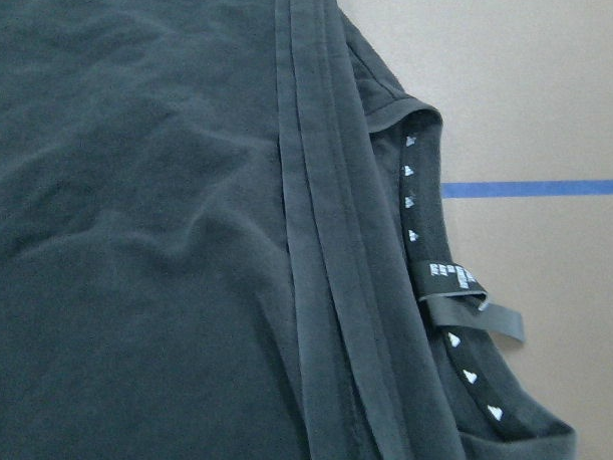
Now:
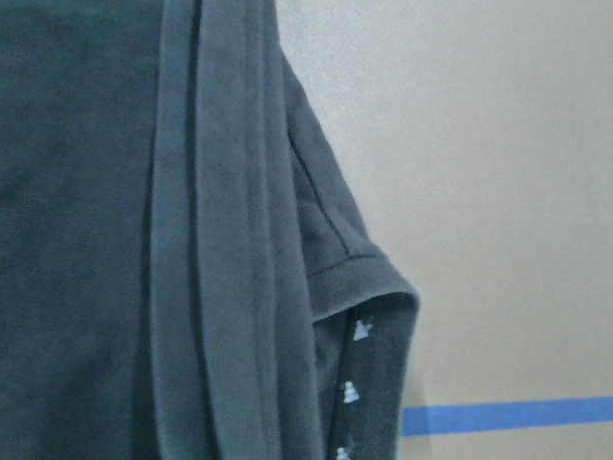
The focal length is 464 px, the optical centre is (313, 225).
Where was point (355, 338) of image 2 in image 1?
[407, 145]
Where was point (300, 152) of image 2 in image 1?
[360, 56]
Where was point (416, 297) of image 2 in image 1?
[439, 115]
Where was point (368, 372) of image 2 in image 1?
[416, 158]
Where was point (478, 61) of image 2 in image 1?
[467, 2]
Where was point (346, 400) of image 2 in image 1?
[406, 174]
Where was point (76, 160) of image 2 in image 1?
[246, 72]
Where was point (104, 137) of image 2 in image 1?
[257, 61]
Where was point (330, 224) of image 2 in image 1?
[382, 87]
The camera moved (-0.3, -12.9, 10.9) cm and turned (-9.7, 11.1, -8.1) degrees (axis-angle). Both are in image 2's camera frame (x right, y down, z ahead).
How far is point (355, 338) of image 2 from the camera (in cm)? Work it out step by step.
Same point in image 1: (407, 145)
Lens distortion: small
With the camera's turn undone = (407, 145) rotated by (9.7, -11.1, 8.1) degrees = (334, 72)
Shift in y = 72 − 338 = -266 px
Pixels from centre = 72 − 225 = -153 px
Depth = (focal length × move down − pixels from centre × move ahead) ÷ shift = (464 × (-12.9) − (-153) × 10.9) ÷ (-266) = (-5985.6 − (-1667.7)) ÷ (-266) = -4317.9 ÷ (-266) = 16.2 cm
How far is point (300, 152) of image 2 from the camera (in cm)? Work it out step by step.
Same point in image 1: (360, 56)
Lens distortion: small
With the camera's turn undone = (360, 56) rotated by (9.7, -11.1, 8.1) degrees = (301, -36)
Shift in y = -36 − 152 = -188 px
Pixels from centre = -36 − 225 = -261 px
Depth = (focal length × move down − pixels from centre × move ahead) ÷ shift = (464 × (-12.9) − (-261) × 10.9) ÷ (-188) = (-5985.6 − (-2844.9)) ÷ (-188) = -3140.7 ÷ (-188) = 16.7 cm
